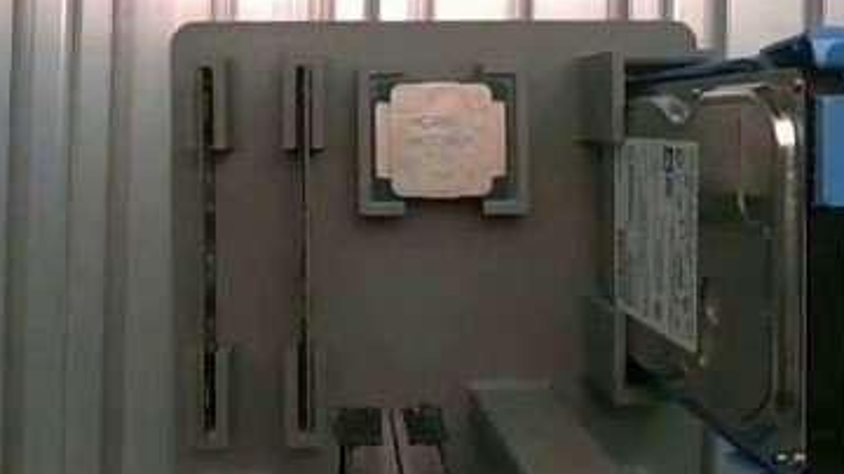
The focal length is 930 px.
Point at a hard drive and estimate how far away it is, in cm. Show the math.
Position in the image: (746, 282)
Edges: (749, 71), (749, 454)
Size in pixels = 454 − 71 = 383 px
Physical size ≈ 10.1 cm
Depth = focal length × physical size / size in pixels = 930 × 10.1 / 383 = 24.5 cm
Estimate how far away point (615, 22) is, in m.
0.36
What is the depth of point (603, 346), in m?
0.34
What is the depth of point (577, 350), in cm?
36.1
